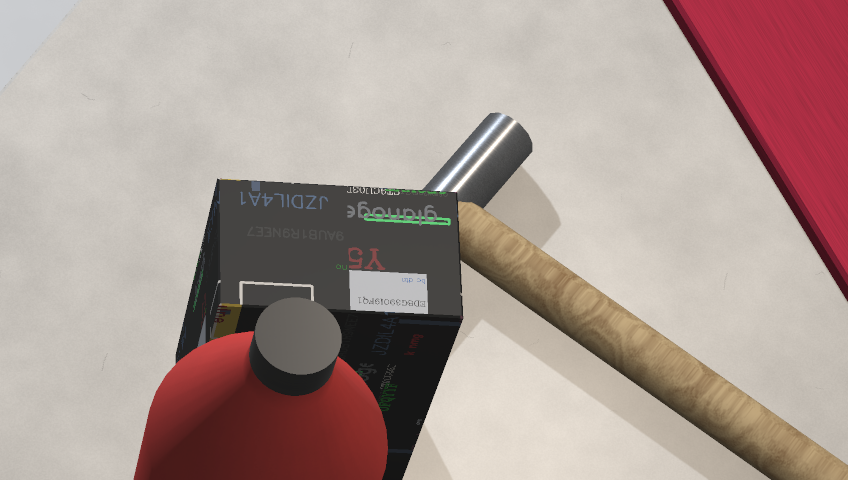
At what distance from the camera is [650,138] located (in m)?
1.645

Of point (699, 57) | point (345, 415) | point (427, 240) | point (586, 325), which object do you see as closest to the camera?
point (345, 415)

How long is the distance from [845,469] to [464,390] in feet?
0.563

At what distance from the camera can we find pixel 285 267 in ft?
4.584

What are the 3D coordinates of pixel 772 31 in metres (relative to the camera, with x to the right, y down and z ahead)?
(0.166, -0.099, 1.673)

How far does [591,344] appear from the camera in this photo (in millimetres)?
1566

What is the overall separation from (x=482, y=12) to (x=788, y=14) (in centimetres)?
14.7

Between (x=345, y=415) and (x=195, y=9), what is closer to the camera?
(x=345, y=415)

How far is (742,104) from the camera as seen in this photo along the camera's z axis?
1649 mm

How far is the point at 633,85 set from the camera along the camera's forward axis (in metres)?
1.658

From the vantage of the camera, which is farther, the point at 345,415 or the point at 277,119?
the point at 277,119

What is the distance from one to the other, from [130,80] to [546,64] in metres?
0.198

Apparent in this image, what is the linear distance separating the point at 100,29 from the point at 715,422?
1.108 feet

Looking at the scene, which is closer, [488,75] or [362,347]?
[362,347]

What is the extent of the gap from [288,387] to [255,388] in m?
0.016

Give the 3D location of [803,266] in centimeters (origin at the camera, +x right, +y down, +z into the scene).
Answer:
(17.6, 1.2, 162.4)

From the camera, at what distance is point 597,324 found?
5.123 feet

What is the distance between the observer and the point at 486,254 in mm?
1572

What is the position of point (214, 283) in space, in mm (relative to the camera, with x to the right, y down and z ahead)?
(-84, 17, 1402)

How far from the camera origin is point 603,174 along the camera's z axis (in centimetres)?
163.0

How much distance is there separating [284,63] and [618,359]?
214mm

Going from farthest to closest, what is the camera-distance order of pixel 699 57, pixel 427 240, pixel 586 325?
pixel 699 57, pixel 586 325, pixel 427 240

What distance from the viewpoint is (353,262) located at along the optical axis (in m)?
1.404
